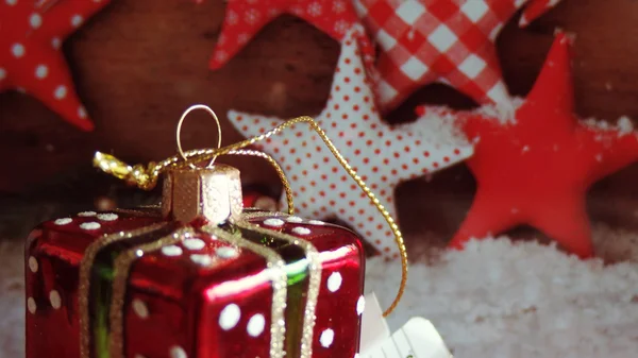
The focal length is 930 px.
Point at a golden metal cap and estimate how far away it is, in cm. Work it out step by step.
Pixel: (202, 194)
Endpoints: (162, 197), (240, 193)
Size in pixels = √((240 − 162)² + (197 − 193)²) = 78 px
Actual size ≈ 1.3 cm
Distance = focal length × actual size ÷ size in pixels = 930 × 1.3 ÷ 78 = 15.5 cm
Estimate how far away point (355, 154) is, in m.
0.209
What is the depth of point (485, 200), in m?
0.216
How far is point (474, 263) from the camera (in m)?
0.220
